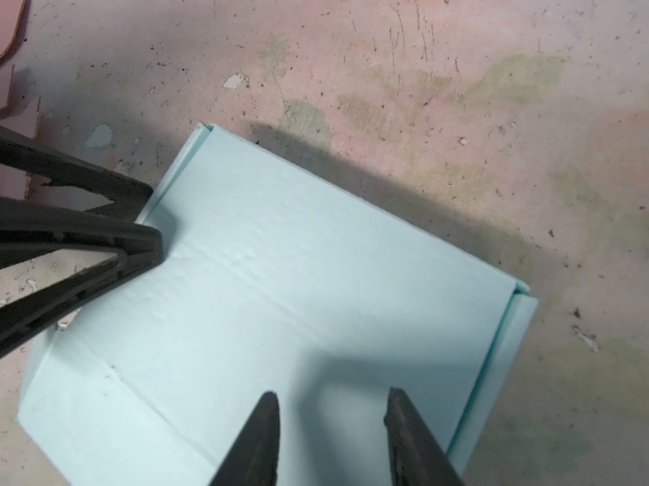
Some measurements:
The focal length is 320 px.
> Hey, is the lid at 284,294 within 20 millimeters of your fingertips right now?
No.
